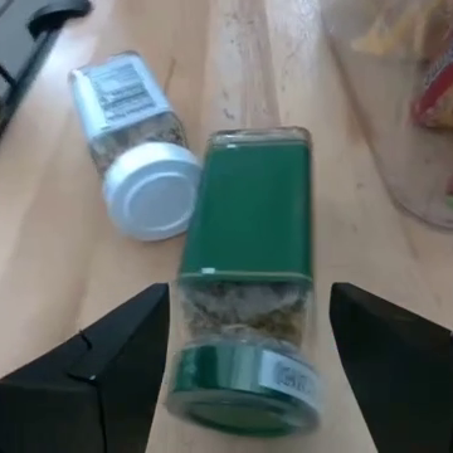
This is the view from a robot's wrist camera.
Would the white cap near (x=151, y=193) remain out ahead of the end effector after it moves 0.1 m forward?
no
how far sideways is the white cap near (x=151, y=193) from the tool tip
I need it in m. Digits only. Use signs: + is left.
0.035
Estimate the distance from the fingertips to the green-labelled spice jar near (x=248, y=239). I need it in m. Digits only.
0.022
